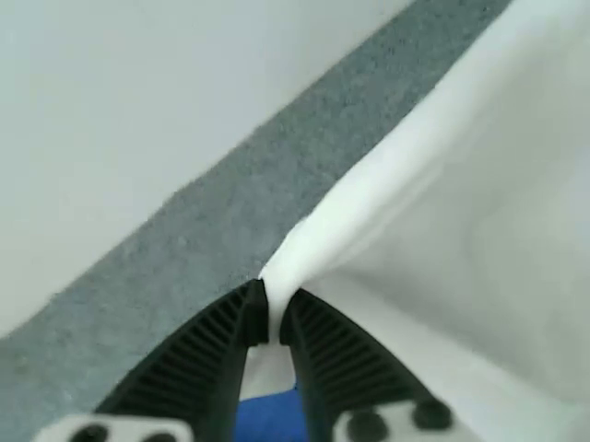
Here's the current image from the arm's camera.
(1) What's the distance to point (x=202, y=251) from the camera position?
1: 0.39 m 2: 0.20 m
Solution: 1: 0.39 m
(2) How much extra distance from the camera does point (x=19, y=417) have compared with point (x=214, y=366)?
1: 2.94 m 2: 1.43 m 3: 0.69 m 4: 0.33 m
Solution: 4: 0.33 m
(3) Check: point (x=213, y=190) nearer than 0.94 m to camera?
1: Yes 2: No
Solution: 1: Yes
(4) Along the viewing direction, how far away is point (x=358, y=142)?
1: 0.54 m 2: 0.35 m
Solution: 2: 0.35 m
